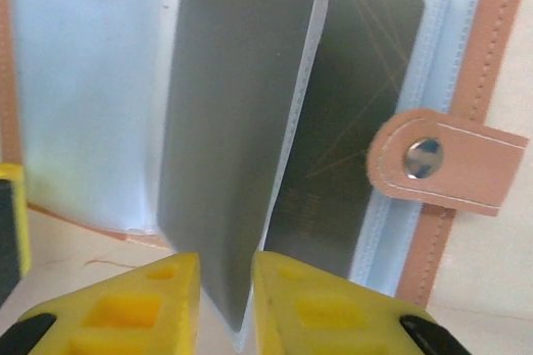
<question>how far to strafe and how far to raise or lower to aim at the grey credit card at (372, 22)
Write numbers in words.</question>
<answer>right one inch, up two inches</answer>
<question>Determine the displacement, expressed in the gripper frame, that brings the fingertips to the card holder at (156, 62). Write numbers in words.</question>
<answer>left one inch, up one inch, forward two inches</answer>
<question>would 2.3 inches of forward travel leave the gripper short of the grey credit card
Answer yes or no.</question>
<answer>no</answer>
